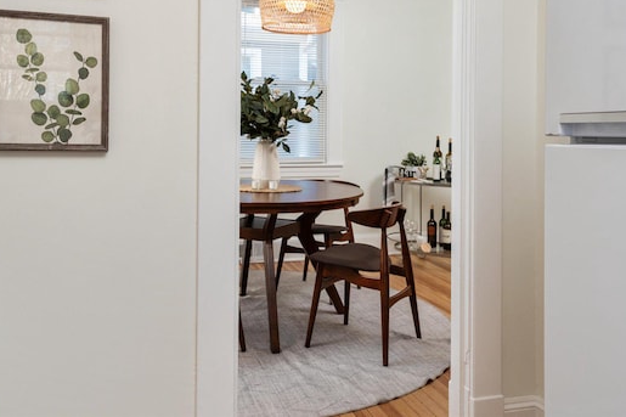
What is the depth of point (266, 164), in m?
3.322
